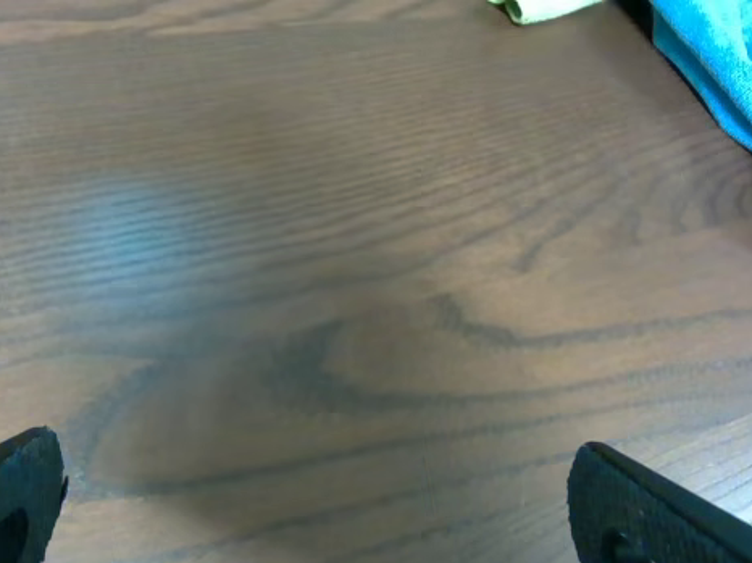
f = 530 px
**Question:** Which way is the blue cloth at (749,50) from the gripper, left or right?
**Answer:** Right

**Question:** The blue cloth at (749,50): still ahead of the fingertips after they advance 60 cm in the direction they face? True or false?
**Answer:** False

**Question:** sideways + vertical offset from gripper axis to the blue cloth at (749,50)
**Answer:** 27.3 cm right / 7.2 cm up

